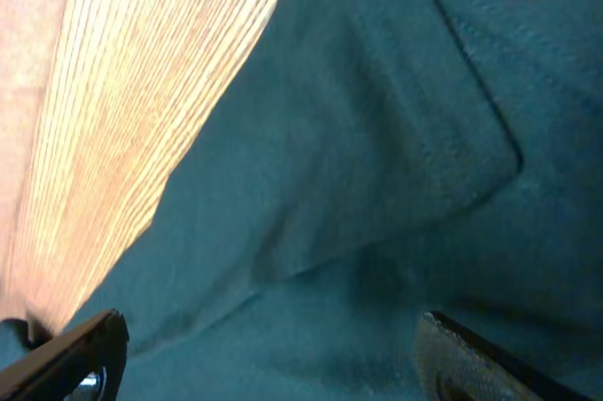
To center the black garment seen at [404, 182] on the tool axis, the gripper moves 4.3 centimeters to the right and 2.5 centimeters up.
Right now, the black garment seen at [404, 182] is 6.2 centimeters from the gripper tips.
